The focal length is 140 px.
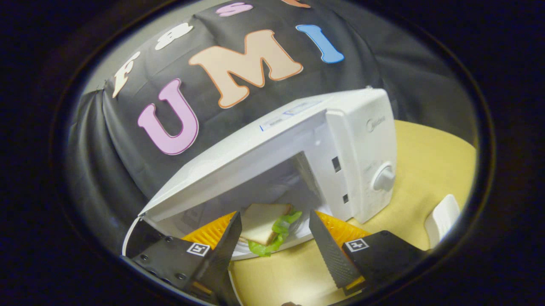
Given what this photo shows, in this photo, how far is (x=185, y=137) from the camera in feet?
1.50

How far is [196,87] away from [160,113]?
200 millimetres

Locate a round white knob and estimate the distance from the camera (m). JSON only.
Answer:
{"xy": [384, 178], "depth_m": 0.126}

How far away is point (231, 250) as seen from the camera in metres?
0.09

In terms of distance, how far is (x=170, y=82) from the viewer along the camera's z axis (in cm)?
34.0

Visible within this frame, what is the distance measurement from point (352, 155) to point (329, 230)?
85 mm

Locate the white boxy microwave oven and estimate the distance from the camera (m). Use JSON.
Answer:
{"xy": [340, 140], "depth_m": 0.125}

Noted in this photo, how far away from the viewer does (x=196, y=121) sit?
43.9 centimetres

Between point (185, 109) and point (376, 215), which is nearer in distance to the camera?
point (376, 215)

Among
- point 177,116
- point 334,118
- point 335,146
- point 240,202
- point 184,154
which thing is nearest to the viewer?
point 334,118

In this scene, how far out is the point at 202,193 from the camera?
0.13 metres

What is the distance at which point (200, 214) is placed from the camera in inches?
12.11

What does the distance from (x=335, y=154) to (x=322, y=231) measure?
0.313ft

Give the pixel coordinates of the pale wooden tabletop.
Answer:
(430, 157)

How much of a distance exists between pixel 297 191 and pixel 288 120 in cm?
22.6

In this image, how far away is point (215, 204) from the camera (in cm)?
38.3

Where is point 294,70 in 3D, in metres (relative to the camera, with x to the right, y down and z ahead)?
(0.084, -0.377, 0.421)

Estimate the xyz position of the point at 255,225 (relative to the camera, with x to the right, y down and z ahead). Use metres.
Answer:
(-0.033, 0.151, 0.233)

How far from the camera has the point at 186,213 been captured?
0.26 m

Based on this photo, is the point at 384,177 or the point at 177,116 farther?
the point at 177,116
